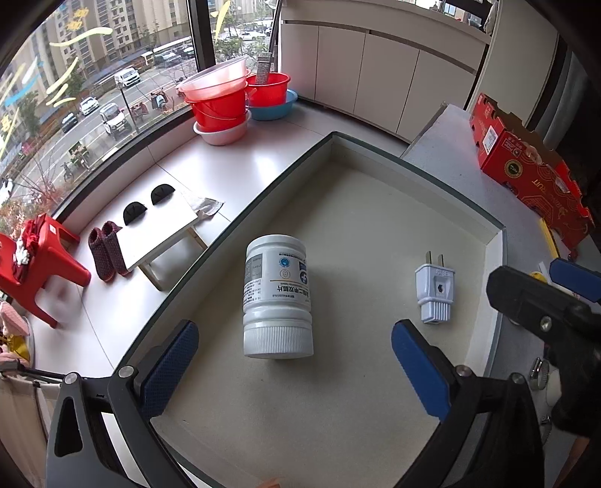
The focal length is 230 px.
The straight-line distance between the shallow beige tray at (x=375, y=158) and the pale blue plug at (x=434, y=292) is 0.139m.
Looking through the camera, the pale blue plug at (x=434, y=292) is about 0.142m away.
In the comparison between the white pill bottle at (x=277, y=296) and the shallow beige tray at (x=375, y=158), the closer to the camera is the white pill bottle.
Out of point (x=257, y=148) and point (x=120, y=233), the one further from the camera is point (x=257, y=148).
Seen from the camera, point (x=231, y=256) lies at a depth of 0.161m.
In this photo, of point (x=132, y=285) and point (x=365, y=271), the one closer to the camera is point (x=365, y=271).
